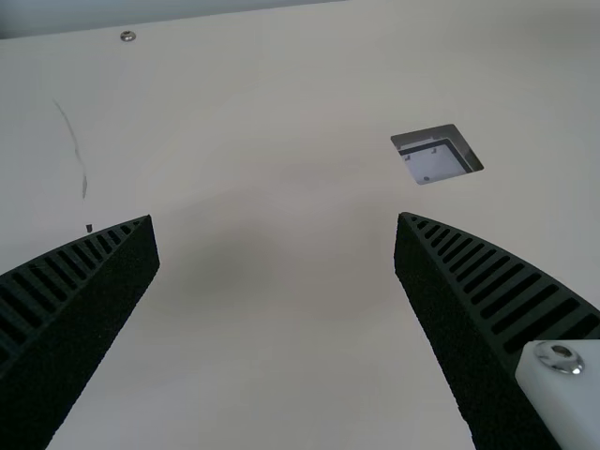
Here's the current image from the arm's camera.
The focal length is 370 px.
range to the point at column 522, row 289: 8.4cm
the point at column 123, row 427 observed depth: 18.3cm
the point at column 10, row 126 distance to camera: 27.6cm
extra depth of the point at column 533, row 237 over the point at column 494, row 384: 18.6cm
